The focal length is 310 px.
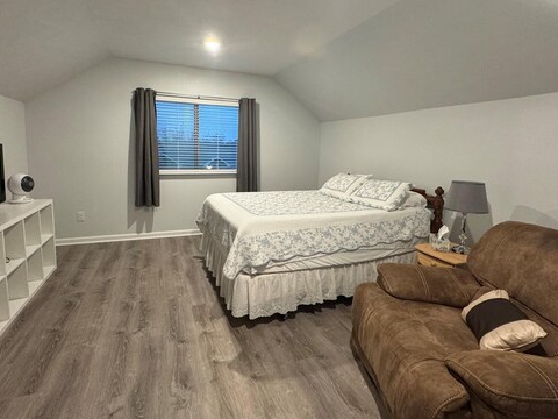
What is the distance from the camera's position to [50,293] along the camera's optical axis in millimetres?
2683

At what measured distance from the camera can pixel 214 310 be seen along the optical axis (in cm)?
254

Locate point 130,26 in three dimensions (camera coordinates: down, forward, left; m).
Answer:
(-1.75, 2.74, 1.41)

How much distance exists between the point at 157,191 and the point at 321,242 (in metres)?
2.59

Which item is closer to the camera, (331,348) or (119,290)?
(331,348)

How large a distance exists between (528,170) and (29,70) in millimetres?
4364

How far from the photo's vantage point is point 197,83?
162 inches

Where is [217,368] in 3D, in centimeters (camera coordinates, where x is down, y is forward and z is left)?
(93, 191, 37)

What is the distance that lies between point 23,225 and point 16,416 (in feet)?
4.89

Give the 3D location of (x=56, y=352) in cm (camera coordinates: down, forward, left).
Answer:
(88, 199, 140)

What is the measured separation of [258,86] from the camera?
4458 millimetres

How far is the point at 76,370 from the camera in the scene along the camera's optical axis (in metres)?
1.85

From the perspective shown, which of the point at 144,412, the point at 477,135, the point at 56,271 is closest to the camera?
the point at 144,412

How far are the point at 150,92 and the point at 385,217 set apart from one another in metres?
3.24

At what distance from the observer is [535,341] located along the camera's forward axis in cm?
127

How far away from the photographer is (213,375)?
1.86m

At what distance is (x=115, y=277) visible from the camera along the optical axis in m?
3.04

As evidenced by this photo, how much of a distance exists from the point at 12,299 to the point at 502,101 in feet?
13.8

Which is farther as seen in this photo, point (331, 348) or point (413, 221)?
point (413, 221)

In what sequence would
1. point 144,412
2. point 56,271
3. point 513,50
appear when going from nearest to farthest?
point 144,412, point 513,50, point 56,271

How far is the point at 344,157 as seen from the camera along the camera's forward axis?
4.47 metres

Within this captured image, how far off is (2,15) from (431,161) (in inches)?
143
